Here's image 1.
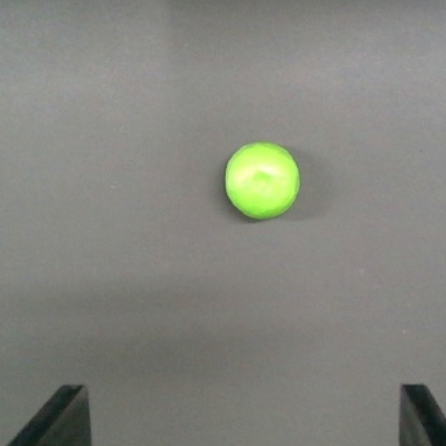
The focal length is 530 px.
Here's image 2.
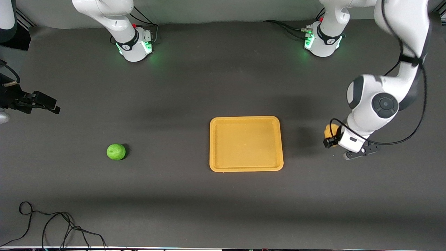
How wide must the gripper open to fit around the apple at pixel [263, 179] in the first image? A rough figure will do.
75 mm
